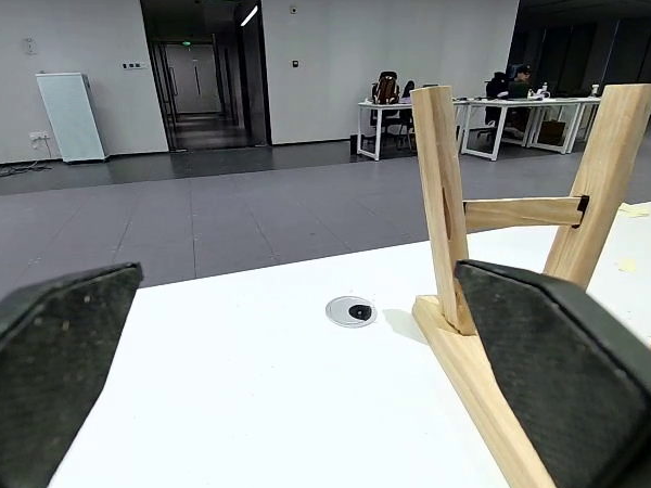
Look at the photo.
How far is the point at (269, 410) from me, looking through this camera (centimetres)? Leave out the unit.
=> 27.5
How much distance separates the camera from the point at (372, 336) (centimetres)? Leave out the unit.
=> 36.3
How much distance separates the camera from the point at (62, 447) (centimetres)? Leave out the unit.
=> 6.1
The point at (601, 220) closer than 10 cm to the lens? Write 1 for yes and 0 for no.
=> 0
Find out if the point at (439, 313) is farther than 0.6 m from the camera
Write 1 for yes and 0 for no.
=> 0
